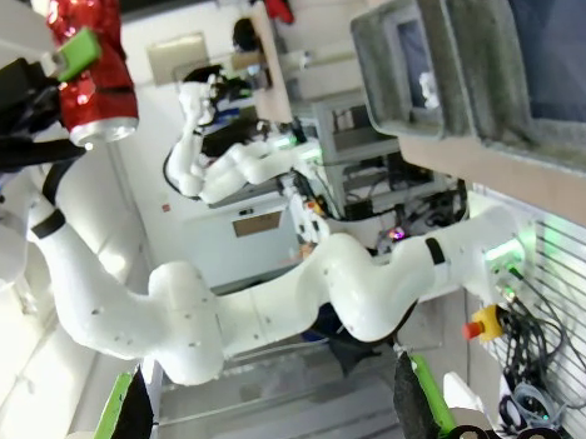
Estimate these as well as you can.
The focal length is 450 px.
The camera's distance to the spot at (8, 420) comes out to 6.3 feet.
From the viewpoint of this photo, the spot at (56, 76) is 0.9 feet away.
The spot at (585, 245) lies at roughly 2.1 feet from the camera.
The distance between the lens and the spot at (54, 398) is 8.1 feet.
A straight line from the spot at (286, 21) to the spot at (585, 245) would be 14.7 feet long.
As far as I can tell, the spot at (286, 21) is 14.9 feet from the camera.
